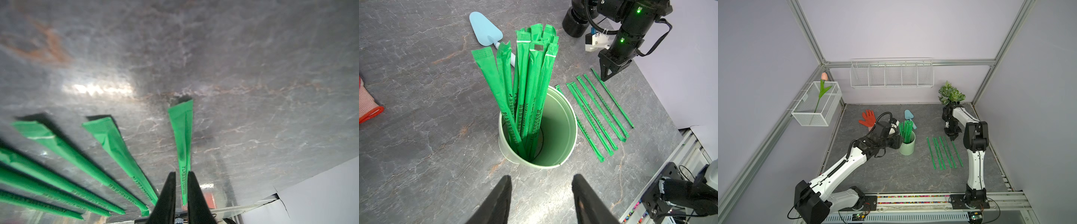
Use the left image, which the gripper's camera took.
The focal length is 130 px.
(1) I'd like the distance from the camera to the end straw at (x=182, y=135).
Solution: The depth is 8.2 centimetres.
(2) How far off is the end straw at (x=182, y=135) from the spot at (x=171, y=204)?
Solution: Roughly 3.7 centimetres in a straight line.
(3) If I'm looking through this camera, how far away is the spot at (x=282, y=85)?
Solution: Roughly 6.6 centimetres.
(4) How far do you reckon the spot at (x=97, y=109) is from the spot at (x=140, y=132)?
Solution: I'd say 2.7 centimetres.
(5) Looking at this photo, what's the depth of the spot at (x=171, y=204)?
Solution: About 7.2 centimetres from the camera.
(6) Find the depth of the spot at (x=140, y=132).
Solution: About 7.9 centimetres.
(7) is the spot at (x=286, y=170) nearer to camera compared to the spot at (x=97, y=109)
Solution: no
